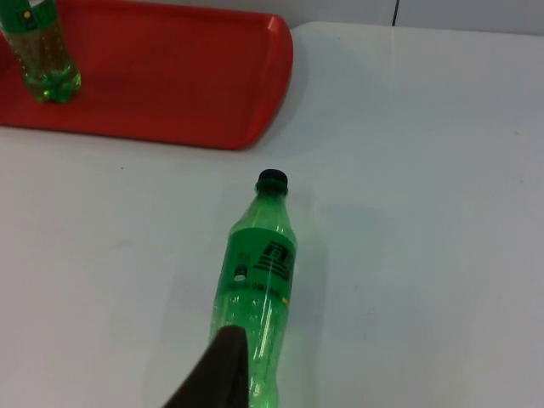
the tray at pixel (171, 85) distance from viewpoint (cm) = 63.2
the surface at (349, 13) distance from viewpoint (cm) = 71.7
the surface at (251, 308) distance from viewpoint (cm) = 38.5
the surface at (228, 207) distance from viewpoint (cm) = 51.8
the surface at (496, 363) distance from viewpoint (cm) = 41.9
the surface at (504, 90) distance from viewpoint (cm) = 63.1
